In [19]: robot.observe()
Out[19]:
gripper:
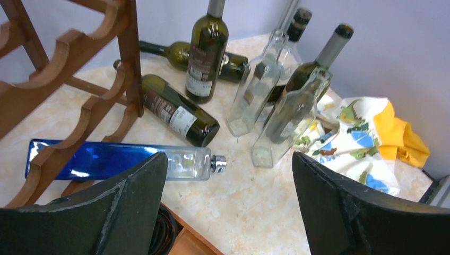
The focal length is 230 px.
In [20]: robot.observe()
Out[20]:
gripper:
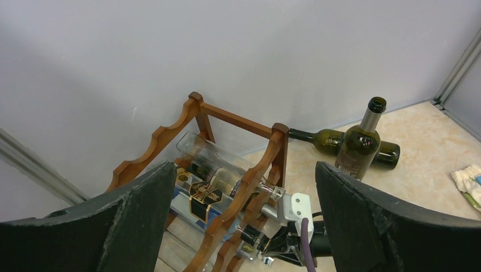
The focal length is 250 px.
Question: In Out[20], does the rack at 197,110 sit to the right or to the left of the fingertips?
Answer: Left.

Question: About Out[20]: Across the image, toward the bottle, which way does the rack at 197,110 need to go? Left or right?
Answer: Right.

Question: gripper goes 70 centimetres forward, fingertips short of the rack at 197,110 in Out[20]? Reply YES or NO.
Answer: NO.

